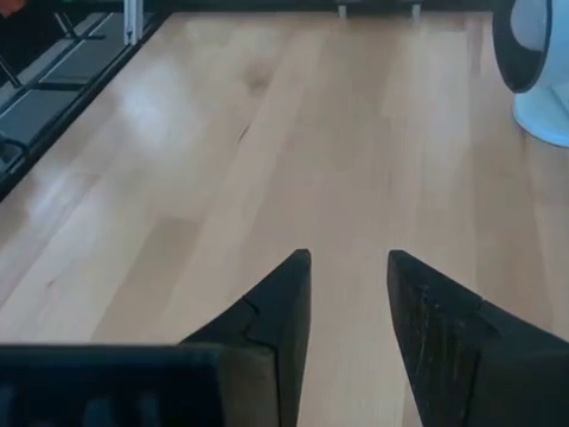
### depth from camera for the point at (267,152)
[m]
0.404 meters

### Please report the distance between the lens and the point at (309,61). [m]
0.502 meters

### camera to the point at (8,280) distance pls
[m]
0.351 meters

### Let me know the depth of the point at (213,125). [m]
0.447 meters

### Out of the point at (185,163) and the point at (74,29), which one is the farther away?
The point at (74,29)

### Could you estimate how far the point at (74,59) is from the camera in m?
2.225 meters

